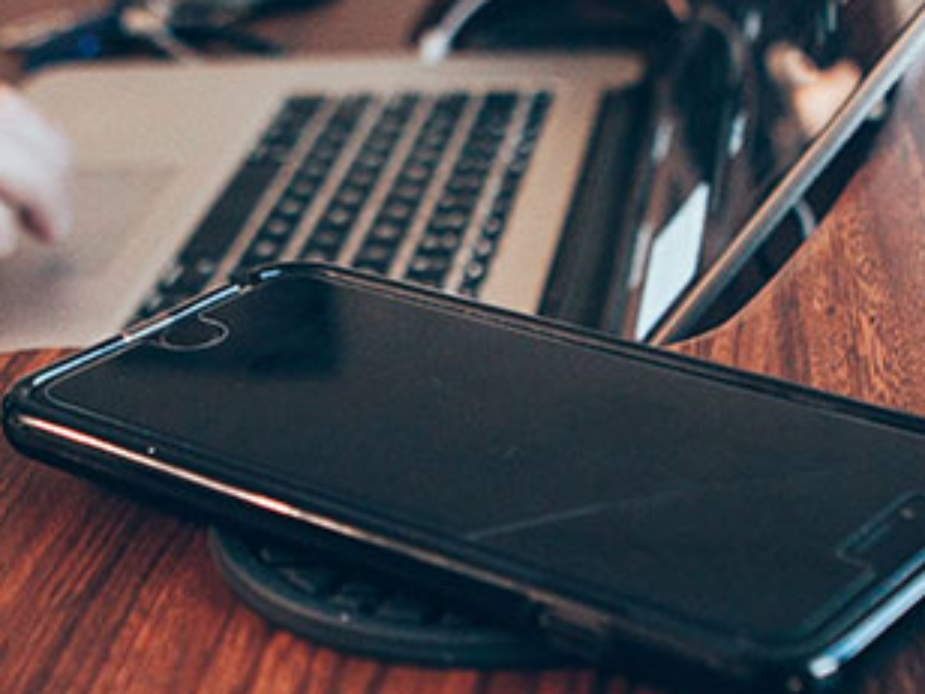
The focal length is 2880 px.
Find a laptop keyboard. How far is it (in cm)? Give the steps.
Pixel: (370, 190)
Edges: (136, 313), (536, 142)
Apparent span = √((536 − 136)² + (313 − 142)²) = 435 px
Real span ≈ 11.5 cm
Depth = focal length × real span / apparent span = 2880 × 11.5 / 435 = 76.1 cm
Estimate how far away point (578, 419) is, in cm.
52.2
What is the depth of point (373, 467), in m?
0.52
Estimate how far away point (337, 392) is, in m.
0.53
